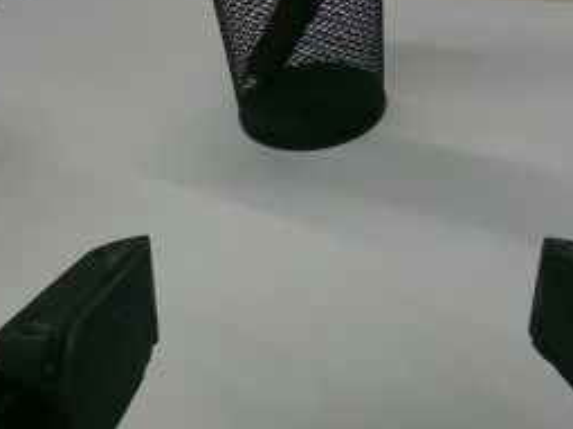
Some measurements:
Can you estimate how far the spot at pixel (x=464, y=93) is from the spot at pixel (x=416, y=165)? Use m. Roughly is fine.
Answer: 0.07 meters.
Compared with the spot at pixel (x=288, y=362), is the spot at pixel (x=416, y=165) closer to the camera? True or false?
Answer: False.
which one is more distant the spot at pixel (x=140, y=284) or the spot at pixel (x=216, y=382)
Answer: The spot at pixel (x=216, y=382).
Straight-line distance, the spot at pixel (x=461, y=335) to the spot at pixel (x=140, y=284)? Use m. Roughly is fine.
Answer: 0.12 meters.
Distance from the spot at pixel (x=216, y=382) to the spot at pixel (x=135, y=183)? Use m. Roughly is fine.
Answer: 0.13 meters.
